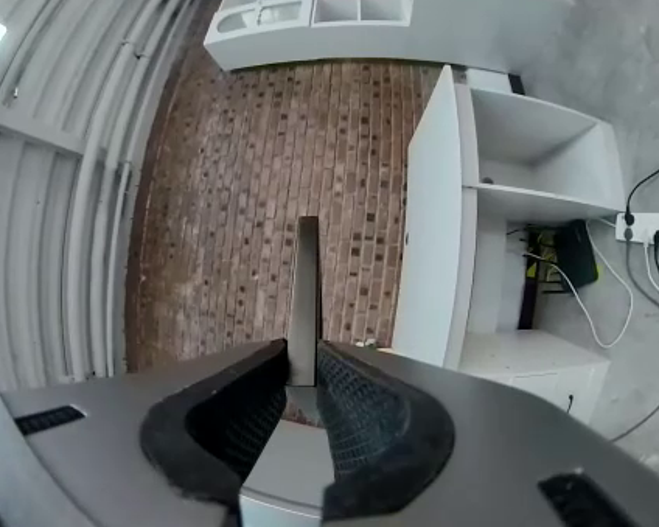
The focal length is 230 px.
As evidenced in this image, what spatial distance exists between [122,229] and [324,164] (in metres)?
1.53

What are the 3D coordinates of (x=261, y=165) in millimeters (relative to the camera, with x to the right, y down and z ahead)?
(-383, -557, 1227)

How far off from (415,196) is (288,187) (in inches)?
26.15

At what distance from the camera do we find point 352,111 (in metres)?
1.16

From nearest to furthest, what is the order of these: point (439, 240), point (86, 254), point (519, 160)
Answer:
point (439, 240) → point (519, 160) → point (86, 254)

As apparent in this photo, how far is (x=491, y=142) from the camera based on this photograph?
83.4cm

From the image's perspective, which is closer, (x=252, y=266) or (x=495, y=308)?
(x=495, y=308)

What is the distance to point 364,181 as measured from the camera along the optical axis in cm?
117.6

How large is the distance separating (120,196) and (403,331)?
185.7 cm

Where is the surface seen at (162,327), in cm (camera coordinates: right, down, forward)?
(-109.7, 46.0, 134.4)

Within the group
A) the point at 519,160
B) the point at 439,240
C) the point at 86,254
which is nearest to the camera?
the point at 439,240

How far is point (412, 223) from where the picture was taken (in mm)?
999

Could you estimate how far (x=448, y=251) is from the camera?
58.9cm

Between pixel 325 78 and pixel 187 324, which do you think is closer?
pixel 325 78

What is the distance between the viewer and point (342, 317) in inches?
47.99

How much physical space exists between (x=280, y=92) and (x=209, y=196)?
79.3cm

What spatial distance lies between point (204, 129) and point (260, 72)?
0.55 meters

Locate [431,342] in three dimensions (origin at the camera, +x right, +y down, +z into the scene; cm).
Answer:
(29.4, 23.2, 65.7)

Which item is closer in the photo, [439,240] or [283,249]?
[439,240]

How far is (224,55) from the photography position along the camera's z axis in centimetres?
101.6

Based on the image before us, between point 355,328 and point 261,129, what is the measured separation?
1.25 metres

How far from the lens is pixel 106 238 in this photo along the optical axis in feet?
3.77

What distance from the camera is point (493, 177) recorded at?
98.9 centimetres
